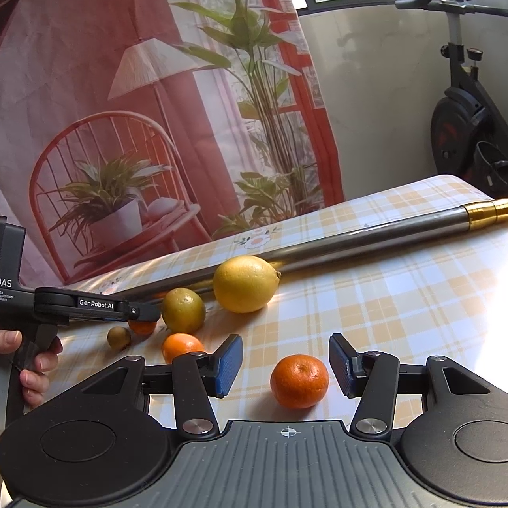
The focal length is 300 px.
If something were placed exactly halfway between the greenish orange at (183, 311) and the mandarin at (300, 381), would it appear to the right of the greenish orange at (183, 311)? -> Yes
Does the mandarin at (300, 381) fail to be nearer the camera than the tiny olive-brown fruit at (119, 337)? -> No
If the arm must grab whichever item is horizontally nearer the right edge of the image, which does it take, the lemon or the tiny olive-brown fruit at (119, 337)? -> The lemon
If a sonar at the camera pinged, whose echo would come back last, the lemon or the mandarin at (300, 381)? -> The lemon
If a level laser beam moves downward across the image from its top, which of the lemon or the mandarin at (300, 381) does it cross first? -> The lemon
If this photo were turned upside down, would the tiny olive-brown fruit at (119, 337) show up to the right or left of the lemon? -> Right
